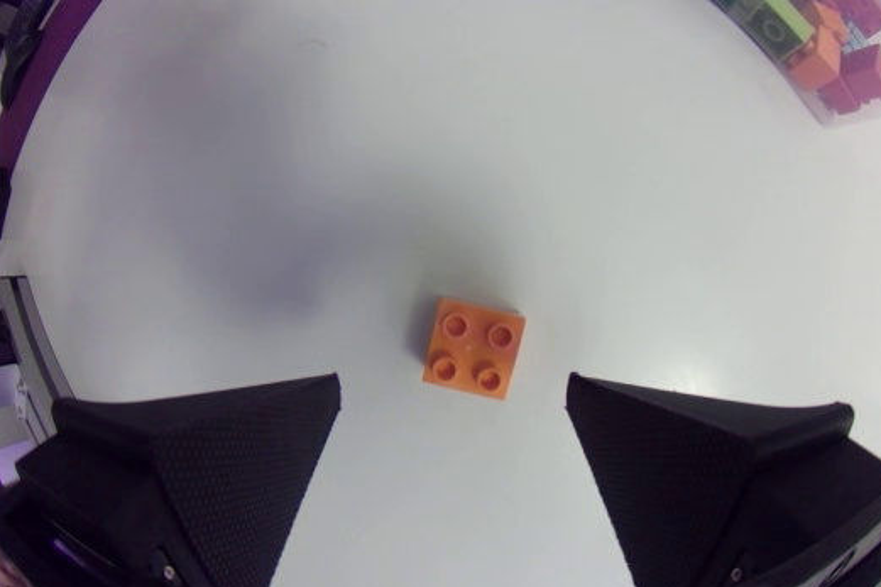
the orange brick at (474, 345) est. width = 0.03 meters.
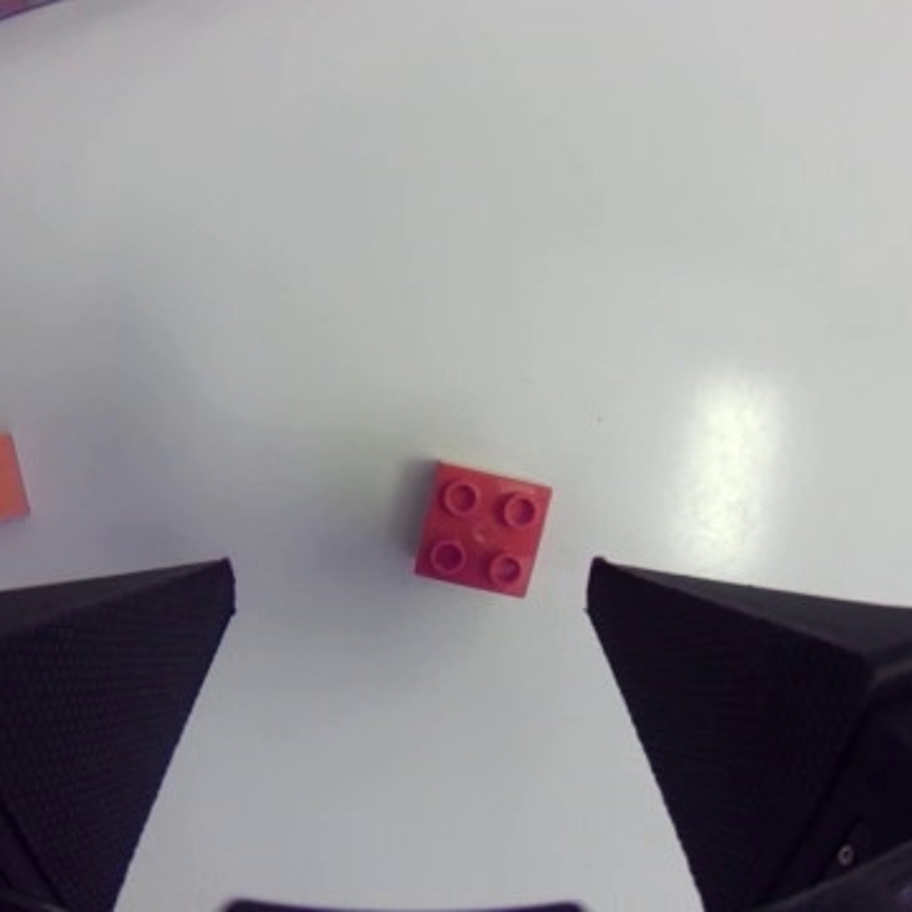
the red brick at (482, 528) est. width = 0.03 meters.
